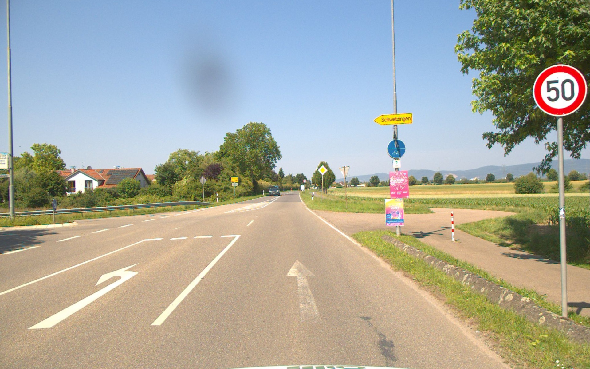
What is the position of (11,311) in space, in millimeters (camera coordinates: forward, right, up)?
(6489, -3771, -1613)

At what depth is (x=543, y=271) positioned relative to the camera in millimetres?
10853

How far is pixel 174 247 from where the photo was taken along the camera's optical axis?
42.9 feet

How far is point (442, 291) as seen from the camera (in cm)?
698

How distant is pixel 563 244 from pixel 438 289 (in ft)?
28.2

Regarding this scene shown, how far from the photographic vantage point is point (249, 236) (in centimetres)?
1537

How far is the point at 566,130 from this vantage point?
11.1 m

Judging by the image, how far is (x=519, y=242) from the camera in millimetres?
17008

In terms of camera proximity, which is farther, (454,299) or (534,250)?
(534,250)

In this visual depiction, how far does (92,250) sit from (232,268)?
19.9 ft

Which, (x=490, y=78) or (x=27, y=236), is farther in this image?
(x=27, y=236)

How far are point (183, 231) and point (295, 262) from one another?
920 cm

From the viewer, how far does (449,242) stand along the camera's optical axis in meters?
15.8

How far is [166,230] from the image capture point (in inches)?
742

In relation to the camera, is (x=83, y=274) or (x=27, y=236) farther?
(x=27, y=236)

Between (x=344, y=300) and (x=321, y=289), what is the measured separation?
640 mm

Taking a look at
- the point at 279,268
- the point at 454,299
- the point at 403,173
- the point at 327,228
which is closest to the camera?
the point at 454,299

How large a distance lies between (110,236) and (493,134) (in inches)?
528

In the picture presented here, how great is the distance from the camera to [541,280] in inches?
383

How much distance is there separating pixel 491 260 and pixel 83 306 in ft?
31.3

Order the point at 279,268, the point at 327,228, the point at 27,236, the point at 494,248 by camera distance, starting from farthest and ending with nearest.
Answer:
the point at 27,236
the point at 327,228
the point at 494,248
the point at 279,268

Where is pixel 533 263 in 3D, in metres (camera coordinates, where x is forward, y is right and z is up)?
(11.99, 5.66, -1.88)

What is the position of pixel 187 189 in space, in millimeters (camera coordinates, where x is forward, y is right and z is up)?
(70983, -16108, -1125)
